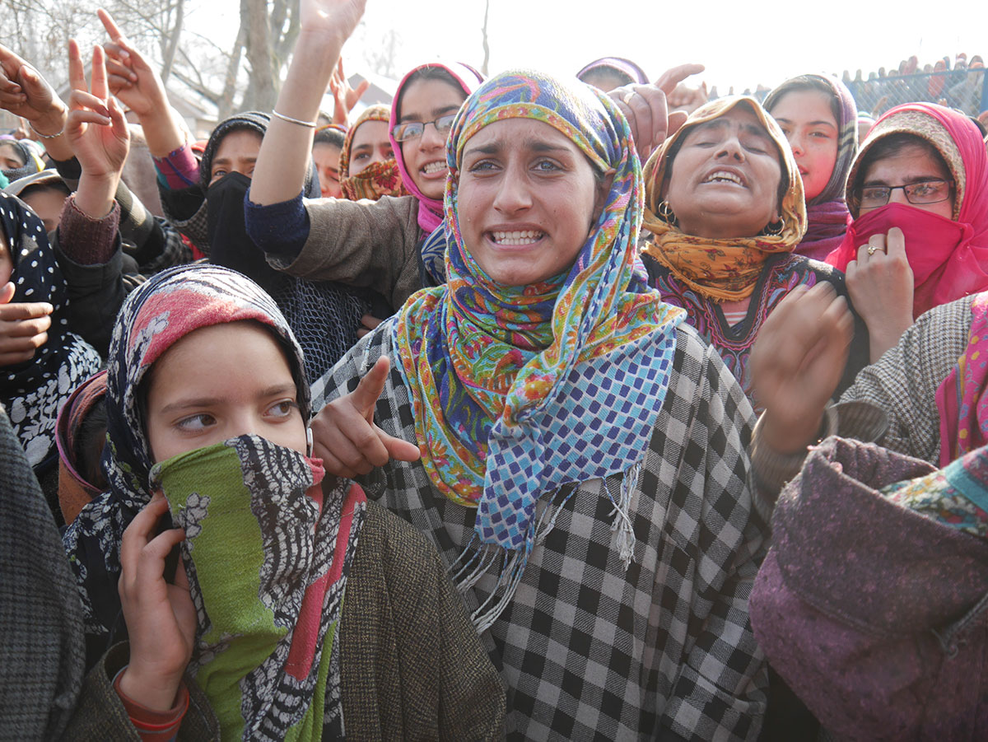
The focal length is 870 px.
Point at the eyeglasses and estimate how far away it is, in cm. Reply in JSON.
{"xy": [910, 192], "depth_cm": 135.5}
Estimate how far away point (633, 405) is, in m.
1.050
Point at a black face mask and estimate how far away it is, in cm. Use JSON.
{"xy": [236, 233], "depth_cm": 137.6}
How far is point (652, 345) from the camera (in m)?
1.080
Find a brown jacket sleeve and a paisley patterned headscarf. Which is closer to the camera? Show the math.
Brown jacket sleeve: at (362, 245), depth ≈ 138.7 cm
Paisley patterned headscarf: at (539, 339), depth ≈ 110.0 cm
Comparison: 110.0 < 138.7
Answer: paisley patterned headscarf
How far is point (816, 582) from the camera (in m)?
0.758
